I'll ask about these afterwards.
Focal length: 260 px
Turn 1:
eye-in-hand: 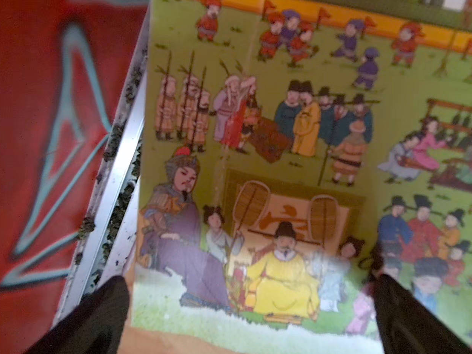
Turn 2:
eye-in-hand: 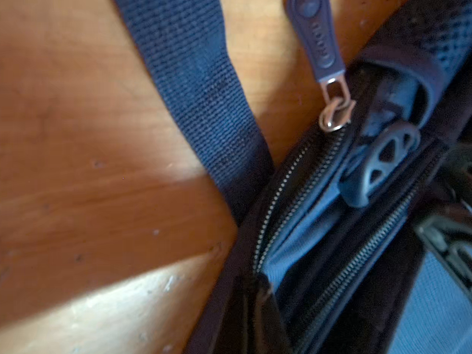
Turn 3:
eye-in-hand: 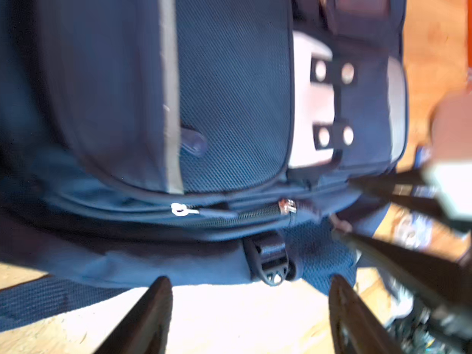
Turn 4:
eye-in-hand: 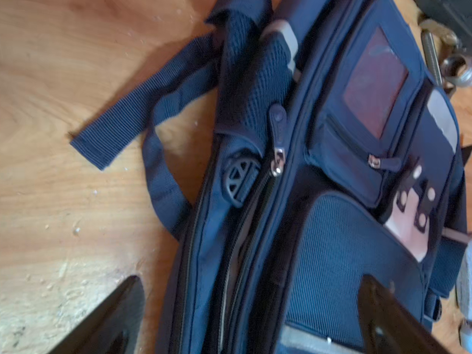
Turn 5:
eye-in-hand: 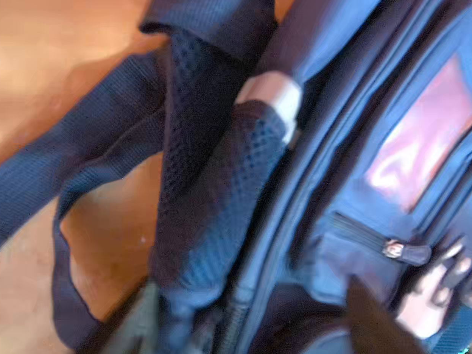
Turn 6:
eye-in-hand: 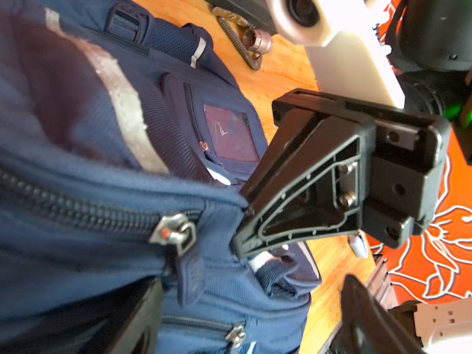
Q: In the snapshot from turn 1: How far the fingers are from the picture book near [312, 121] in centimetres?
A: 6.2
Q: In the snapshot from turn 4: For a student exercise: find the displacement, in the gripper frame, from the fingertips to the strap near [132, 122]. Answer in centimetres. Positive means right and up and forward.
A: (-7.9, +2.0, +10.4)
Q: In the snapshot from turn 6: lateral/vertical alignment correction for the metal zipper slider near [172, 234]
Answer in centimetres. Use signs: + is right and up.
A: (-2.7, +1.9)
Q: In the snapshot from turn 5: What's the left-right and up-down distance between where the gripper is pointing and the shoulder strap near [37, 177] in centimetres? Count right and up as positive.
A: (-9.4, +2.4)
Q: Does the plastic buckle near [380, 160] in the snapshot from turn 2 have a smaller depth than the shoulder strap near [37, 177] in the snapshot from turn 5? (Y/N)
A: Y
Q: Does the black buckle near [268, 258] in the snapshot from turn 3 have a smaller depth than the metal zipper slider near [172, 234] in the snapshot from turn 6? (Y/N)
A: N
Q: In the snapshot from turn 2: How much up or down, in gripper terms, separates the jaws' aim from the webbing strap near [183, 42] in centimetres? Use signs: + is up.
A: +7.9
